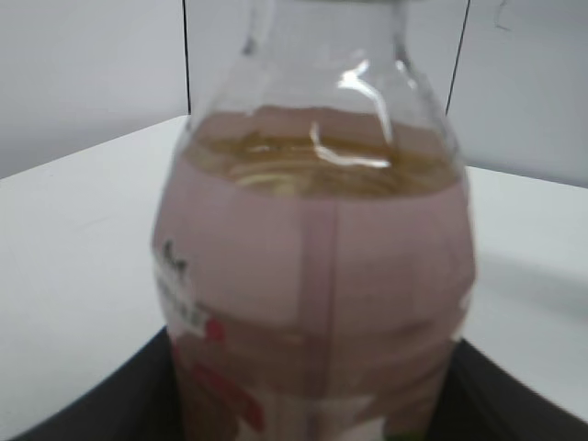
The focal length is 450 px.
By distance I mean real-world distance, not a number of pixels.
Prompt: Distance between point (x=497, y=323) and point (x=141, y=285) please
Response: 8.9 in

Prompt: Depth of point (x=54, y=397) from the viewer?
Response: 8.5 in

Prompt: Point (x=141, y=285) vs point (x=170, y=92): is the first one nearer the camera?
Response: yes

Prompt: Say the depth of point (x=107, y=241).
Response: 13.4 in

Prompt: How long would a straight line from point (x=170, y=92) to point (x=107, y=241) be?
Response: 14.6 in

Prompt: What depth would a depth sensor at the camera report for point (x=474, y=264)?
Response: 13.0 in

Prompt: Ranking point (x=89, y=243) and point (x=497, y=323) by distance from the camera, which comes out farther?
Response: point (x=89, y=243)

